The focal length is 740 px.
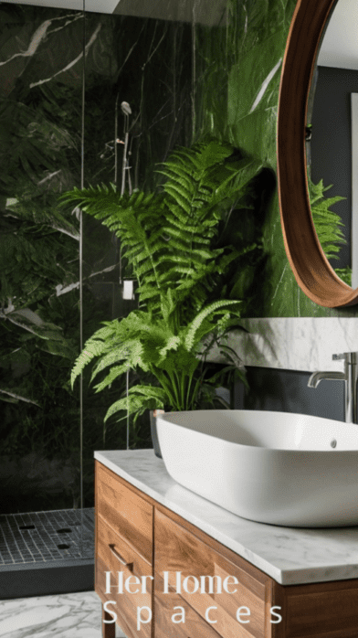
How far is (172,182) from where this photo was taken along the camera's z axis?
267 cm

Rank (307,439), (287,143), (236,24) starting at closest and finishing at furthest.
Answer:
(307,439) → (287,143) → (236,24)

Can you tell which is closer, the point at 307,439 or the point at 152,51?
the point at 307,439

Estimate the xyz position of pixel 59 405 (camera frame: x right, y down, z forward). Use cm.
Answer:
(-51, 37, 316)

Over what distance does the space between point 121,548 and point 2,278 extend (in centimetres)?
157

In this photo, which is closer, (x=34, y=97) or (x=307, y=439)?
(x=307, y=439)

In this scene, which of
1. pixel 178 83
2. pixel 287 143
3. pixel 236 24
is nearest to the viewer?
pixel 287 143

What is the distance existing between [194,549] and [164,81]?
6.95ft

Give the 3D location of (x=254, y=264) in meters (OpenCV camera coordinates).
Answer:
(0.23, -0.16, 2.22)

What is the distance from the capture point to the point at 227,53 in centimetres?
246

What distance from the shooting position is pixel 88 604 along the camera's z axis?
2.53 metres

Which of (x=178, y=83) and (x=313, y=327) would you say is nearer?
(x=313, y=327)

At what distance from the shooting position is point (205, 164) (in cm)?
218

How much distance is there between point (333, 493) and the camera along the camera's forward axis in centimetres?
111

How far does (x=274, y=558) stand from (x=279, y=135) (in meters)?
1.24

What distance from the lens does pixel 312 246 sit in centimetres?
186

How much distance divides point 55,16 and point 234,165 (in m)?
1.31

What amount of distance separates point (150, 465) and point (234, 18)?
58.3 inches

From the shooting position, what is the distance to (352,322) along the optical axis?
5.36ft

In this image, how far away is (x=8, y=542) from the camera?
2822 millimetres

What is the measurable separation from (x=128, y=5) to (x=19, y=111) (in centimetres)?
64

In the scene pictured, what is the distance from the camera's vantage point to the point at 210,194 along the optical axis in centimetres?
222

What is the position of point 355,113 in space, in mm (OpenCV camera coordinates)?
(392, -455, 1634)
